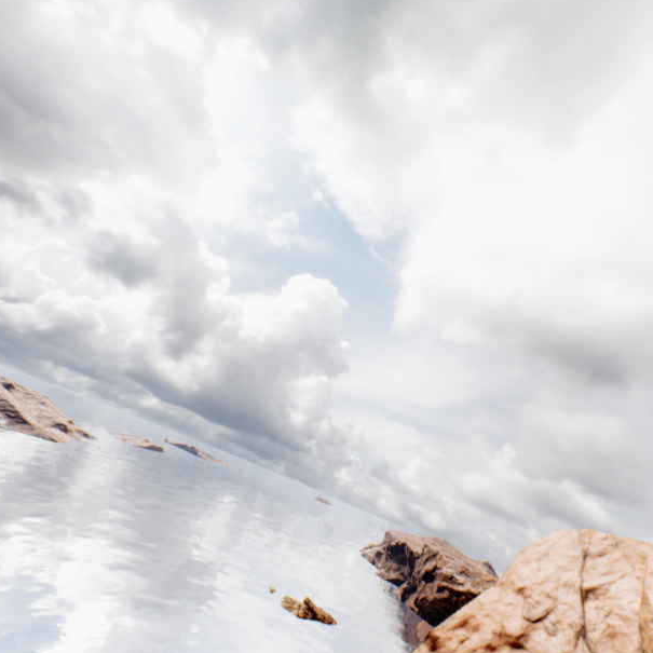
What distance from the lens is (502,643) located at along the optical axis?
35065 millimetres

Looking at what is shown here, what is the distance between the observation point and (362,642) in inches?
2343

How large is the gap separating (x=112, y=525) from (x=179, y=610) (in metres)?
28.8

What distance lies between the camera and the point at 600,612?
30.4 meters

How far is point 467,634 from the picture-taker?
3792 centimetres

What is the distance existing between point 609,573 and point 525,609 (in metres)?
9.25

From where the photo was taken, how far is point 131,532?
6729 centimetres

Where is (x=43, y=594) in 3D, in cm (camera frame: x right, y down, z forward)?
(-3169, 2999, 4001)

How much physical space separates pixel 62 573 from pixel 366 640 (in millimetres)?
49461

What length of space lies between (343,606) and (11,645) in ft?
199

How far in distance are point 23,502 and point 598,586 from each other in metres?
83.8

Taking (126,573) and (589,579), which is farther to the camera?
(126,573)

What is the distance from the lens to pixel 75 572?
1836 inches

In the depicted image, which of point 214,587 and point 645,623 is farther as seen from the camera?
point 214,587

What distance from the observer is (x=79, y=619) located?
1506 inches

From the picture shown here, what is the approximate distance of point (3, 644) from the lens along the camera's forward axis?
3134cm

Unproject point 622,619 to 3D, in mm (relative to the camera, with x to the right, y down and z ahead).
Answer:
(24337, 23963, 28211)

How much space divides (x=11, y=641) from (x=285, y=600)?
42651mm

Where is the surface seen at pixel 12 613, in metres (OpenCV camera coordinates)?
(-30.98, 28.32, 35.31)

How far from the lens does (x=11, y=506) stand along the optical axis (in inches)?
2294

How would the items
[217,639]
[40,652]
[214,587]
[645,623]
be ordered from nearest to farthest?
[645,623] < [40,652] < [217,639] < [214,587]

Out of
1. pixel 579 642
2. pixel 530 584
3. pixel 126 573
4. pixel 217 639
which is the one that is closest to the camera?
pixel 579 642

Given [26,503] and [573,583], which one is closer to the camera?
[573,583]
